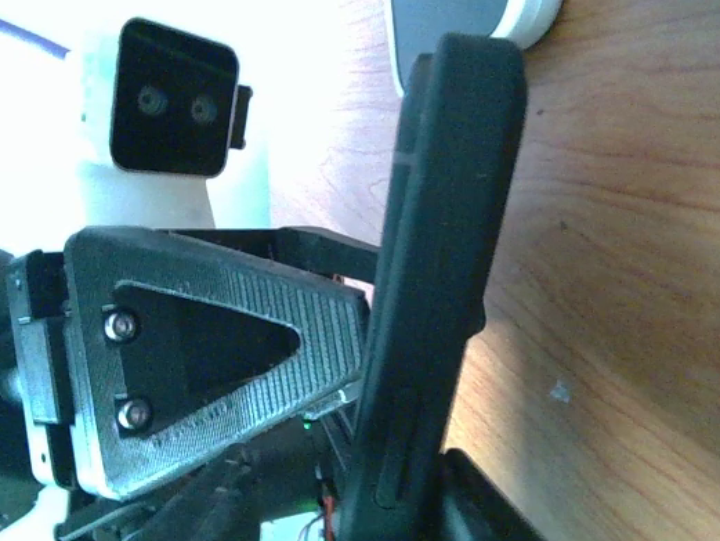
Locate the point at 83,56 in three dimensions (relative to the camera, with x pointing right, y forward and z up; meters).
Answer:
(-0.081, 0.155, 0.063)

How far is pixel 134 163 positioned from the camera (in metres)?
0.16

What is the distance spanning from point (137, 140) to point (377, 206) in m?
0.11

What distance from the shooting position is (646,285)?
0.11 m

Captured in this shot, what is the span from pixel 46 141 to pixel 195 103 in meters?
0.43

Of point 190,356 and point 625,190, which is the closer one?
point 625,190

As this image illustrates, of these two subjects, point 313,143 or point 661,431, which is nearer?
point 661,431

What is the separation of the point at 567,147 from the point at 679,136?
29 mm

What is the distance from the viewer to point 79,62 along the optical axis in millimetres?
156

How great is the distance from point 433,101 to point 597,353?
3.19 inches

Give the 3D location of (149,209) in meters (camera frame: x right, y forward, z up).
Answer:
(-0.066, 0.168, 0.019)

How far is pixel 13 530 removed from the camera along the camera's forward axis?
0.939 feet

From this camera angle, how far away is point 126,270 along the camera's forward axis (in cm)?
11.8

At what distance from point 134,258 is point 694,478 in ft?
0.39

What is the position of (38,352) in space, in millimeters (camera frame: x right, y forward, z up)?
(-82, 133, -21)

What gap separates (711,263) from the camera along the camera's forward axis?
92 mm

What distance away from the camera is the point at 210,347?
0.14m

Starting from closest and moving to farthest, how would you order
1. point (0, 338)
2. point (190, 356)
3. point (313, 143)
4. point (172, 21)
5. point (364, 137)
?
1. point (190, 356)
2. point (0, 338)
3. point (364, 137)
4. point (313, 143)
5. point (172, 21)

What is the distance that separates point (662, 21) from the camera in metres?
0.10

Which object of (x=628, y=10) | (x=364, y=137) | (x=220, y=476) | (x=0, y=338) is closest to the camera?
(x=220, y=476)

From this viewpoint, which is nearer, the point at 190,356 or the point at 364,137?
the point at 190,356

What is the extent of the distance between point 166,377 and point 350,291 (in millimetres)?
55

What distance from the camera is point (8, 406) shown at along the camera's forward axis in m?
0.22
